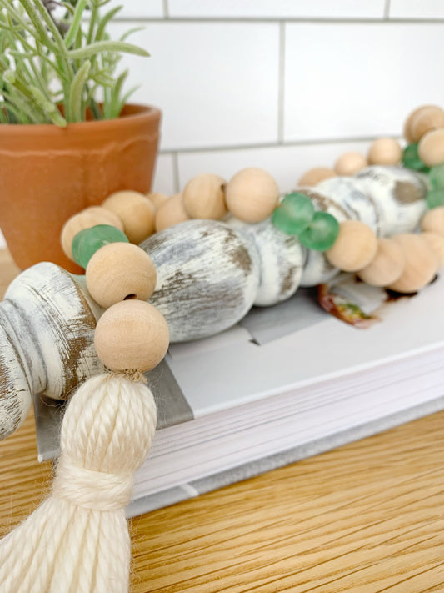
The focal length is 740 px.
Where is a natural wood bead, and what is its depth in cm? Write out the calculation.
Pixel: (132, 336)
Opposite edges: (96, 348), (167, 325)
Size in the image = sqrt((167 - 96)**2 + (348 - 325)**2) = 75 px
Actual size ~ 1.9 cm
Distance = focal length * actual size / size in the image = 740 * 1.9 / 75 = 18.7 cm
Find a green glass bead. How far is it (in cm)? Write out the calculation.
Pixel: (94, 242)
Opposite edges: (72, 253), (119, 228)
Size in the image = sqrt((119 - 72)**2 + (253 - 228)**2) = 53 px
Actual size ~ 1.6 cm
Distance = focal length * actual size / size in the image = 740 * 1.6 / 53 = 22.3 cm
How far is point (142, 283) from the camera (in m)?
0.201
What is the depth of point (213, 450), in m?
0.221
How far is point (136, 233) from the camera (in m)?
0.261
